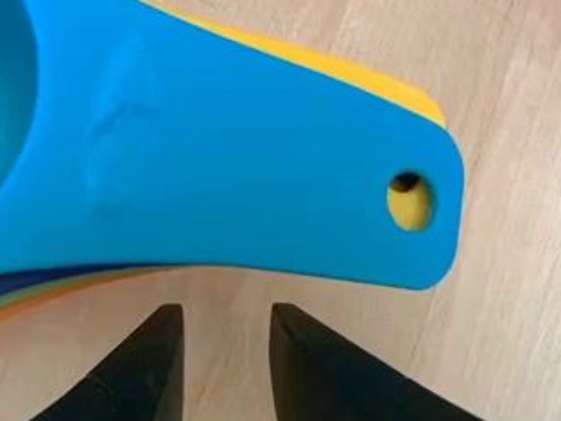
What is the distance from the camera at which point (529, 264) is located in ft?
0.554

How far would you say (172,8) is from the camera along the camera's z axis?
0.158m

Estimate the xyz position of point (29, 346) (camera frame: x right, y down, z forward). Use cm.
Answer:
(-6.3, 3.4, 13.6)

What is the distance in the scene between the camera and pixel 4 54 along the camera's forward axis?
9.5cm

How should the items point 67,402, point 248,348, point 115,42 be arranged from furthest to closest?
point 248,348, point 115,42, point 67,402

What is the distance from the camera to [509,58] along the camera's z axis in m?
0.178

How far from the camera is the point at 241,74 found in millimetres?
93

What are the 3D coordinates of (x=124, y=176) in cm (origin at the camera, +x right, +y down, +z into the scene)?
(-2.3, -0.5, 8.4)

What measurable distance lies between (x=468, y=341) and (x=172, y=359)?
4.10 inches

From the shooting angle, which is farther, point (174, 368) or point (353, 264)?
point (353, 264)

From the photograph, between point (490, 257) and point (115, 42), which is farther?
point (490, 257)

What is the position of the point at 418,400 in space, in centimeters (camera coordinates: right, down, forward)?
(1.6, 2.3, 7.2)

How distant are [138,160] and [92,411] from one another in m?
0.038

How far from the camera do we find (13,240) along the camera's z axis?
0.078 meters

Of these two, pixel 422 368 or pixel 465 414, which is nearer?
pixel 465 414

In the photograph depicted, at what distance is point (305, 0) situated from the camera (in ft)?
0.549

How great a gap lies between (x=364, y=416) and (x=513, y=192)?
0.120 m

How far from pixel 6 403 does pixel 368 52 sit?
0.439ft

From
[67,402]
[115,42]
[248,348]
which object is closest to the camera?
[67,402]

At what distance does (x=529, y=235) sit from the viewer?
0.559ft

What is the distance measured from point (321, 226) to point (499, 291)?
0.287 ft

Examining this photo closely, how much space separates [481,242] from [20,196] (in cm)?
12.6

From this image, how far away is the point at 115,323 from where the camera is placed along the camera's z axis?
0.465 ft
